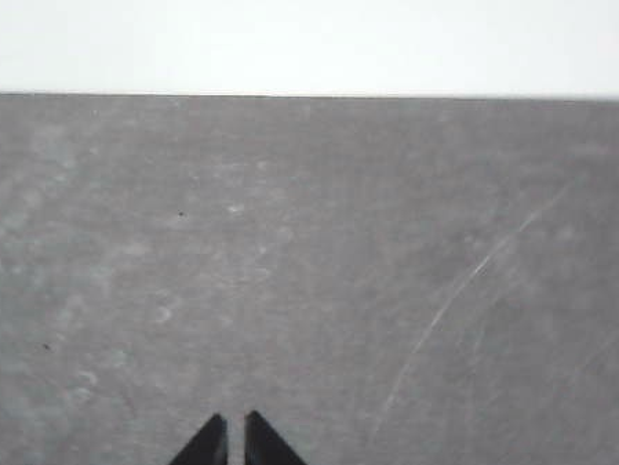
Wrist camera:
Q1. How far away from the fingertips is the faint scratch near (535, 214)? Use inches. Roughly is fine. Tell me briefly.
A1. Distance is 16 inches.

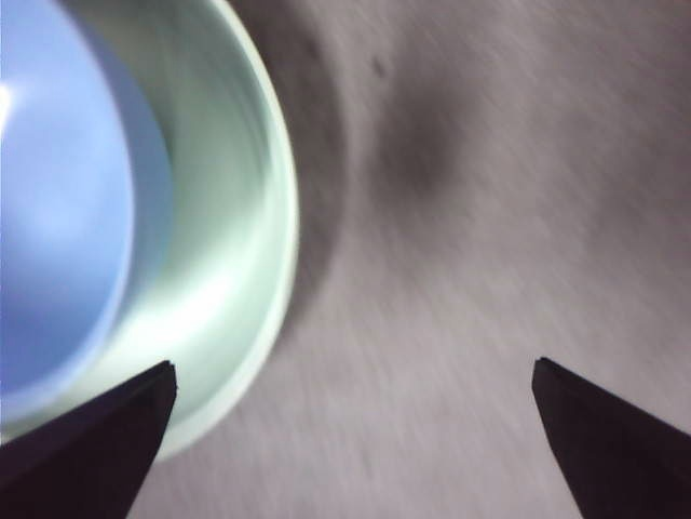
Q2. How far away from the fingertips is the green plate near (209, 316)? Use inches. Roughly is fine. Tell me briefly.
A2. Distance is 4 inches.

